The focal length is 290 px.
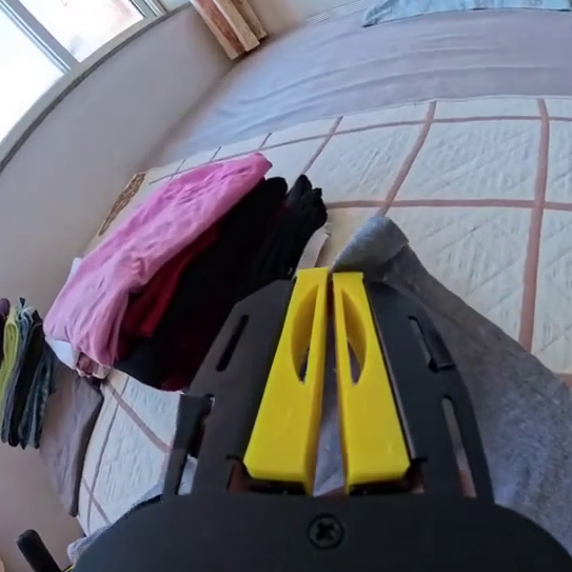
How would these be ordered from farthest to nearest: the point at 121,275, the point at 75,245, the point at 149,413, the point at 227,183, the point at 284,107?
1. the point at 75,245
2. the point at 284,107
3. the point at 149,413
4. the point at 227,183
5. the point at 121,275

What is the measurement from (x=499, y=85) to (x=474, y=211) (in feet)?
1.31

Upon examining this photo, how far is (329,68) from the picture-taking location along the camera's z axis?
89.4 centimetres

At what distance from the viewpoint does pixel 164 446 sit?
42.9cm

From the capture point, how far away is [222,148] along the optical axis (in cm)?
92.2

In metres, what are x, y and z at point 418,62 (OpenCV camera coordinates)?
(0.344, -0.647, 0.648)

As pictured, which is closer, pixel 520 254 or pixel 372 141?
pixel 520 254

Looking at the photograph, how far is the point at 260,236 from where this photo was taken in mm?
368

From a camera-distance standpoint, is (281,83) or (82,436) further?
(281,83)

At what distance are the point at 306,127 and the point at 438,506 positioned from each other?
801 millimetres

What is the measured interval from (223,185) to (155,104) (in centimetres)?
166.7

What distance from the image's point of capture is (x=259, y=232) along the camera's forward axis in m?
0.37

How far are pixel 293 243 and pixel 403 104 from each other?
46.1 cm

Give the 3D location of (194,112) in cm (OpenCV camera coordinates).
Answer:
(-55.1, -99.0, 151.9)

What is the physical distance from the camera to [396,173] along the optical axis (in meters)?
0.46

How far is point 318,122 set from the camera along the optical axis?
687mm

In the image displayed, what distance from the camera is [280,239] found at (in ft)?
1.25

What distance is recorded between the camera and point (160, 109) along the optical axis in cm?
152.9

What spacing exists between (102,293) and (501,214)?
1.562 ft

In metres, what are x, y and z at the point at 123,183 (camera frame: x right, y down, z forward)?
(-0.889, -0.555, 1.451)

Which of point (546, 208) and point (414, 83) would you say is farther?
point (414, 83)

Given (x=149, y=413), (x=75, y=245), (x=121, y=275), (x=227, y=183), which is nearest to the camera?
(x=121, y=275)

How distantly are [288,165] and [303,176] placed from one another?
0.22m
